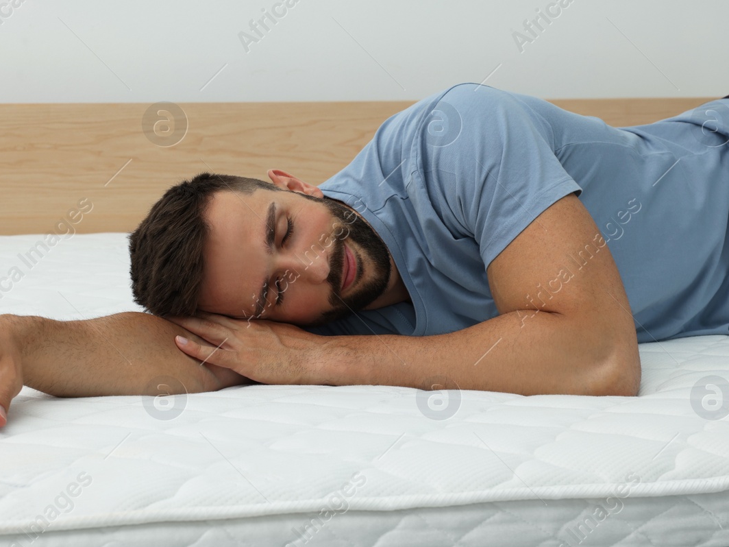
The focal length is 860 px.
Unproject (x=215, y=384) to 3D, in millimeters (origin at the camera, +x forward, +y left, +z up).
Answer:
(966, 169, -125)

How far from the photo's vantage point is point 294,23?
2.00 metres

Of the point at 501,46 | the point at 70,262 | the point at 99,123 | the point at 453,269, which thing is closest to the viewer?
the point at 453,269

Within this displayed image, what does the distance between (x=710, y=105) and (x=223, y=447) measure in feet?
3.23

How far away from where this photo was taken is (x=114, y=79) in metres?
1.89

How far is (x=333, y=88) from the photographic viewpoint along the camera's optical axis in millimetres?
2070

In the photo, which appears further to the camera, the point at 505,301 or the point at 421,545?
the point at 505,301

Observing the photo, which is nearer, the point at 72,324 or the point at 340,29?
the point at 72,324

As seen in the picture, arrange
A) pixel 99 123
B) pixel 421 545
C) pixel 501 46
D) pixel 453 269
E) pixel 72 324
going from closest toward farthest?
pixel 421 545
pixel 72 324
pixel 453 269
pixel 99 123
pixel 501 46

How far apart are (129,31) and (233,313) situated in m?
1.13

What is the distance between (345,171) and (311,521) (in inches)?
24.9

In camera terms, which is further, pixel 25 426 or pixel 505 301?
pixel 505 301

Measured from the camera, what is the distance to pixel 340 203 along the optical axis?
42.2 inches

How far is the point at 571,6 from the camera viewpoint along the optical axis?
2230 mm

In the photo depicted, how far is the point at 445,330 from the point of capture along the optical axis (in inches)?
42.7

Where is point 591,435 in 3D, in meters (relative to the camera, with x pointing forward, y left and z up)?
(0.73, -0.19, -0.13)

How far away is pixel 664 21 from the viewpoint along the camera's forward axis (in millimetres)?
2308

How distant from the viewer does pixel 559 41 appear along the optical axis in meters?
2.23

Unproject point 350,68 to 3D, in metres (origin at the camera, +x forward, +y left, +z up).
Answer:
(2.07, 0.03, 0.49)

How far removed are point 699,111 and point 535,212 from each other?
0.55 meters

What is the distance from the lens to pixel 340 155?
202 cm

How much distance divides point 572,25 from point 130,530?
6.45ft

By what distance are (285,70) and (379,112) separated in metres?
0.24
